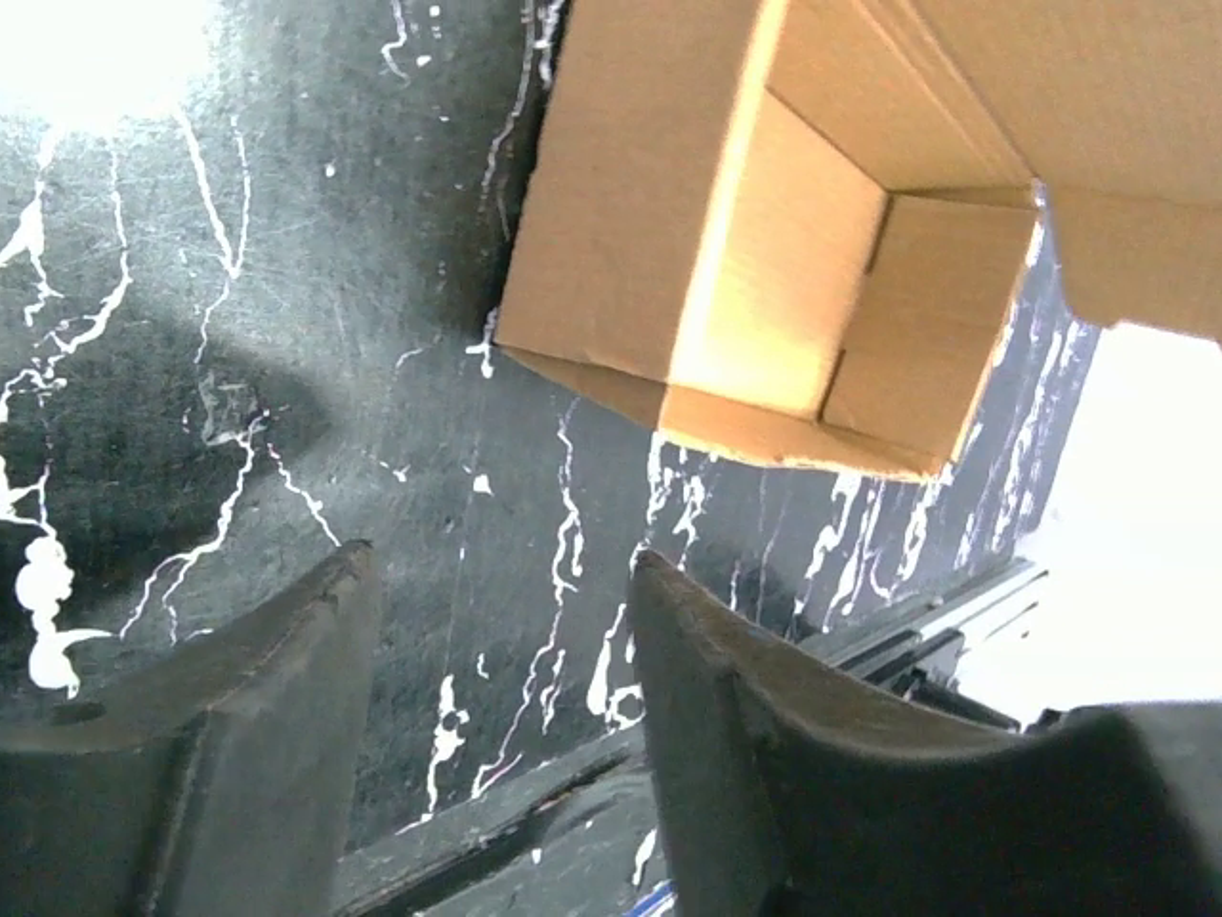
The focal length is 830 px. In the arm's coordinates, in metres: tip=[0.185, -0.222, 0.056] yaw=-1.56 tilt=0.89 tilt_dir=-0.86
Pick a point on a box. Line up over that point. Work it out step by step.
Box: pixel (799, 148)
Spot straight below the gripper: (362, 496)
Error right in the image ≈ 0.156 m
Error up in the image ≈ 0.072 m
Image right, in the arm's axes = (cos(yaw), sin(yaw)) = (cos(-1.56), sin(-1.56)) = (0.011, -1.000)
Image up, in the arm's axes = (-sin(yaw), cos(yaw)) = (1.000, 0.011)
Move = error right · image right + error up · image up = 0.156 · (0.011, -1.000) + 0.072 · (1.000, 0.011) = (0.074, -0.155) m
New position = tip + move = (0.185, -0.222) + (0.074, -0.155) = (0.259, -0.377) m
Length of the move = √(0.074² + (-0.155)²) = 0.172 m
Lined up before the move (within 0.02 m)? 0.172 ≥ 0.02, so no
